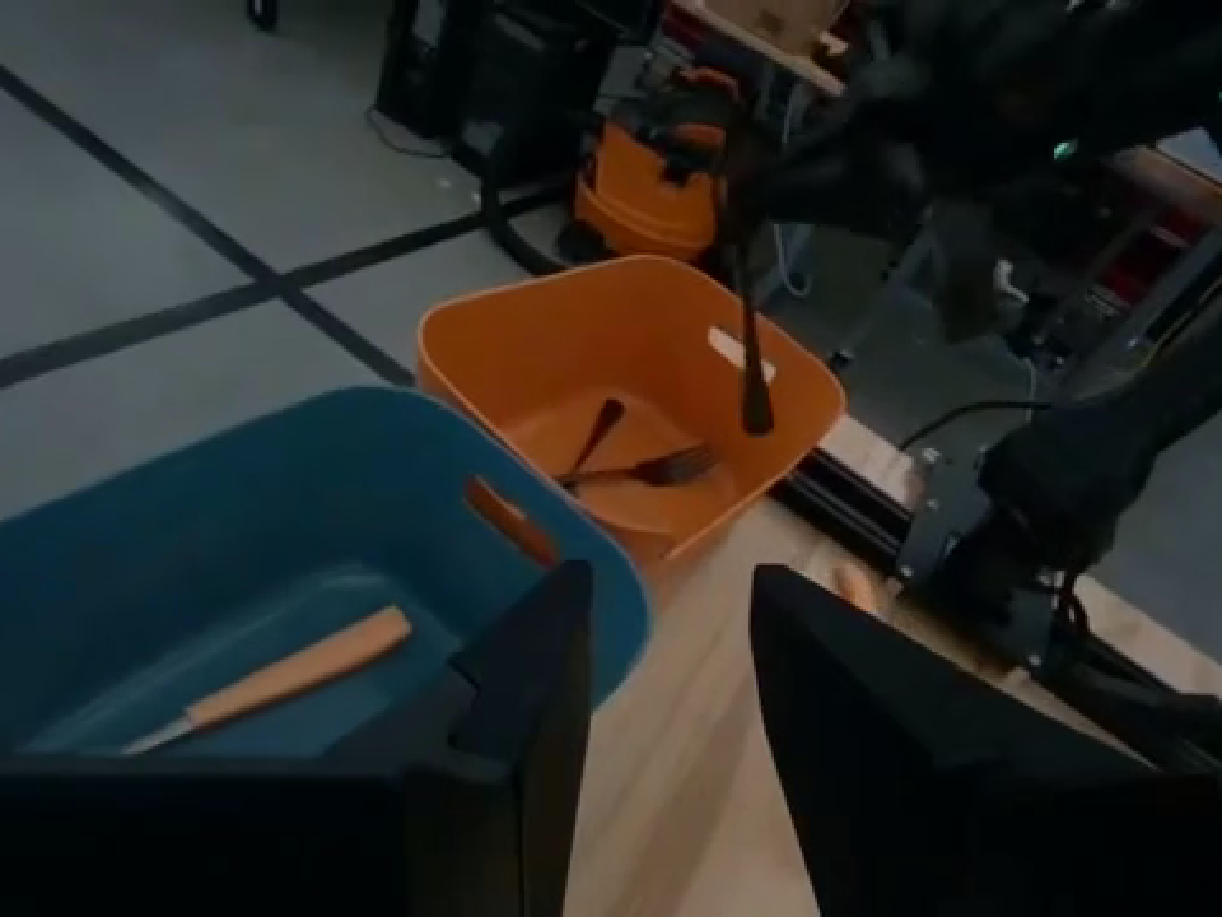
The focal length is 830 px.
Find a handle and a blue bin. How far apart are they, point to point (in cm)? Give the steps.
Handle: at (360, 640), depth ≈ 40.9 cm
Blue bin: at (36, 640), depth ≈ 30.6 cm
Difference across the image ≈ 9.3 cm
Depth difference = 40.9 - 30.6 = 10.3 cm
Total distance = √(difference across the image² + depth difference²) = √(9.3² + 10.3²) = 13.9 cm
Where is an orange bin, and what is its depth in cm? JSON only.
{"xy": [619, 329], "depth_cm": 61.3}
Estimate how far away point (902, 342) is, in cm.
290.9
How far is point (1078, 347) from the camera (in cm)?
292.0
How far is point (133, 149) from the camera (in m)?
2.19
